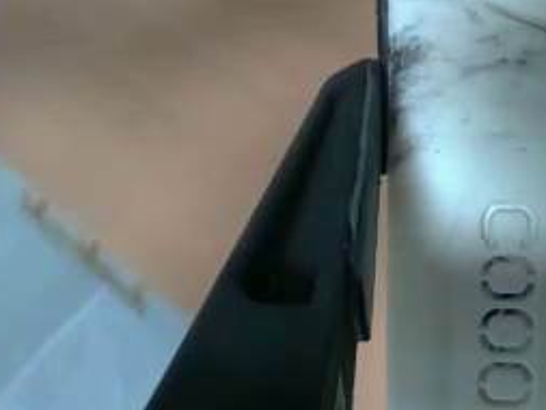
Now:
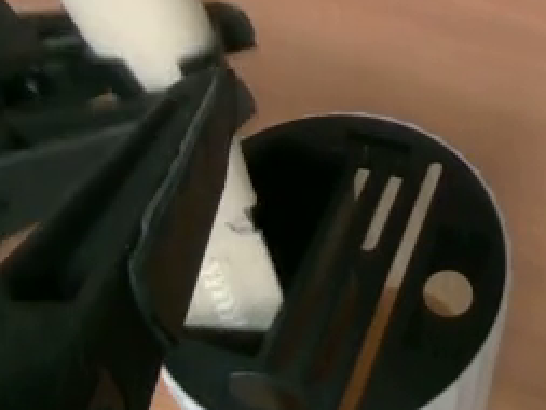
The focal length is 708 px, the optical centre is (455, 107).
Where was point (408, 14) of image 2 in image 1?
out of view
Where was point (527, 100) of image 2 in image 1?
out of view
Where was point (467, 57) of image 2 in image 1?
out of view
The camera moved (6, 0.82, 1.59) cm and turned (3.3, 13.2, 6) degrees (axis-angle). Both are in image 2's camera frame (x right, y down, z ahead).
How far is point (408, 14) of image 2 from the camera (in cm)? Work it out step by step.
Match in image 1: out of view, so can't triangulate
Depth ≈ 70.9 cm
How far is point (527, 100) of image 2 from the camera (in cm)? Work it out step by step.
Match in image 1: out of view, so can't triangulate
Depth ≈ 63.3 cm
